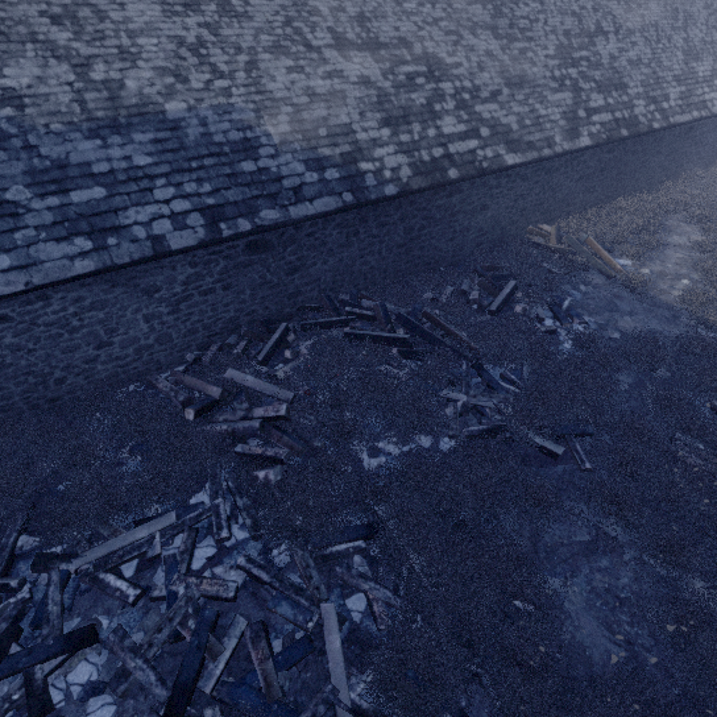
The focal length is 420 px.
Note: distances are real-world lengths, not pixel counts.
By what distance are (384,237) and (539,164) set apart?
5.89 meters

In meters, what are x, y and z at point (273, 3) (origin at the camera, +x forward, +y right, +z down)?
(9.49, -1.96, -8.22)

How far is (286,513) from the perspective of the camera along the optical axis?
21.0ft

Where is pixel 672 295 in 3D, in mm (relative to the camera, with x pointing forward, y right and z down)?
(11685, 8798, -1772)

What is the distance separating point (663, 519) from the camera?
653cm

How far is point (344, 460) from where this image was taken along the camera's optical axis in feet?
24.3

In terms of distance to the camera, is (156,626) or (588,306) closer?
(156,626)

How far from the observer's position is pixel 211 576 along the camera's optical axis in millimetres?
6144

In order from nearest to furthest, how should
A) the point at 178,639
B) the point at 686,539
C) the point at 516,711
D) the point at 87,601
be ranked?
the point at 516,711, the point at 178,639, the point at 87,601, the point at 686,539

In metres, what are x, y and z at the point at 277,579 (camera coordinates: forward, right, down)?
(6.01, -1.13, 3.07)

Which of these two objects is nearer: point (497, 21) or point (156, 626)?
point (156, 626)

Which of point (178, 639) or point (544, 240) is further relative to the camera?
point (544, 240)

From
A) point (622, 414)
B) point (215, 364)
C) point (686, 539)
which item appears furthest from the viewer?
point (215, 364)

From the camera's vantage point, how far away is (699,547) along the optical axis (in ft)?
21.1

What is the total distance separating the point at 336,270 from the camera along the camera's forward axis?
1037 centimetres

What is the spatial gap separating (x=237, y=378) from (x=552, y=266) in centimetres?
977

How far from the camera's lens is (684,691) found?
4.95 metres

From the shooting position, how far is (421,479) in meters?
7.09

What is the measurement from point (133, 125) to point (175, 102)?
3.26 feet

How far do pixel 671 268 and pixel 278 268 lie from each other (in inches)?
474

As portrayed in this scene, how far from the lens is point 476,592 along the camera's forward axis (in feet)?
18.7

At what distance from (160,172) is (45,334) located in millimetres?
3563

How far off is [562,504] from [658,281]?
9051mm
